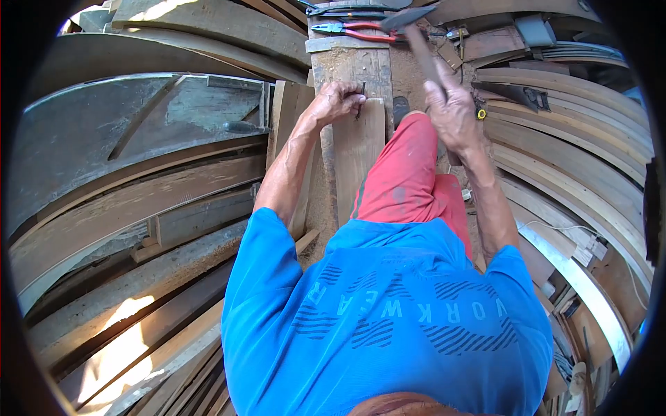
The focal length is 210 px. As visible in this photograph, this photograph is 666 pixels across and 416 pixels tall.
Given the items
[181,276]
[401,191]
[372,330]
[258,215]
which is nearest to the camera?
[372,330]

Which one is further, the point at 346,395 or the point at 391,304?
the point at 391,304

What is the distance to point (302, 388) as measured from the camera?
0.480 feet

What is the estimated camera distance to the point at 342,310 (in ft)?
0.780

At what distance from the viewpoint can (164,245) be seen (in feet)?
1.594

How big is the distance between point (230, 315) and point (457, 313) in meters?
0.274

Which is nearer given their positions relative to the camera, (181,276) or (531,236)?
(181,276)

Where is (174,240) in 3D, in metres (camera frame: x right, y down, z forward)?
(-0.491, 0.089, 0.523)

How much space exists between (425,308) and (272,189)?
0.312 meters

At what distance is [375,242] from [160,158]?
565 millimetres

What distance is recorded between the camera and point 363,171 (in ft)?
1.669

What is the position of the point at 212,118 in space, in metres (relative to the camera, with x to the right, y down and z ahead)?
(-0.330, -0.253, 0.473)

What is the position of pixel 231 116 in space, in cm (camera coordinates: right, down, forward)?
(-30.0, -28.0, 53.5)

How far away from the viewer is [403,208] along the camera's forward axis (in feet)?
1.454

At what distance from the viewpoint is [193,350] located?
51.8 cm

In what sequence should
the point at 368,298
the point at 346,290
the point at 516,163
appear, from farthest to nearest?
the point at 516,163 > the point at 346,290 > the point at 368,298

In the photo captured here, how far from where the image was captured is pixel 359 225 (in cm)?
45.8

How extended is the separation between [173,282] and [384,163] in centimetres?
68.5

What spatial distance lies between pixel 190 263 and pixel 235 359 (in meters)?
0.517

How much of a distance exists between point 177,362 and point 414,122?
103.3 centimetres

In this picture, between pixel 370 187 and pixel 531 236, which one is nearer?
pixel 370 187

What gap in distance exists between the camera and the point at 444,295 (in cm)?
24.3

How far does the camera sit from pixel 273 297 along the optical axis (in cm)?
23.5
